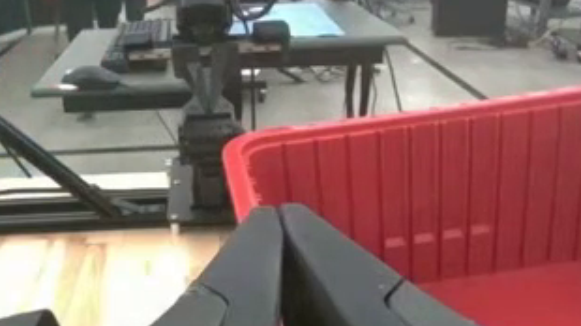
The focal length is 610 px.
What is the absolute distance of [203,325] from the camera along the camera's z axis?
64 mm

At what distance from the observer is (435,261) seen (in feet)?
2.273

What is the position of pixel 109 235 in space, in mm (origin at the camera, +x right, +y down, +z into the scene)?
(-246, 97, 811)

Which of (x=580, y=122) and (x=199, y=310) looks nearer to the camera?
(x=199, y=310)

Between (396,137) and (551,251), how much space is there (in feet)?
0.786

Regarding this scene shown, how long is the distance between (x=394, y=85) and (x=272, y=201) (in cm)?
319.5

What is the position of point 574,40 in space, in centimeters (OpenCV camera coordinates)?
(195.2, -86.2, 440.7)

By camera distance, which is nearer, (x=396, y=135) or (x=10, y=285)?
(x=396, y=135)

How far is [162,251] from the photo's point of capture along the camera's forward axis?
0.777m

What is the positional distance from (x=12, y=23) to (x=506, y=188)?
175.98 inches

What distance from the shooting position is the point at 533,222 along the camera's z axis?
0.700m

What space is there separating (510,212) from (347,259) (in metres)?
0.647

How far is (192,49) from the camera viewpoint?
0.642m

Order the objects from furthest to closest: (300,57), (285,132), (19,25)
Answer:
(19,25), (300,57), (285,132)

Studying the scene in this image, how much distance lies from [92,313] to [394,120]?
0.385 meters

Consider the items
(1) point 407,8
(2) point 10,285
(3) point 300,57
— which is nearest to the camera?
(2) point 10,285

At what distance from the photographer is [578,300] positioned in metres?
0.673

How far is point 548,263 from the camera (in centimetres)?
72.4

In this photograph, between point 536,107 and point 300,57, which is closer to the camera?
point 536,107

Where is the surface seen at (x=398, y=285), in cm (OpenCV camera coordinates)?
(1.2, 1.4, 7.5)

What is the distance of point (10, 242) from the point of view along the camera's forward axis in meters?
0.785

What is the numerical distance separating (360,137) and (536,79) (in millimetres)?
3624

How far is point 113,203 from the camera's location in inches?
32.07
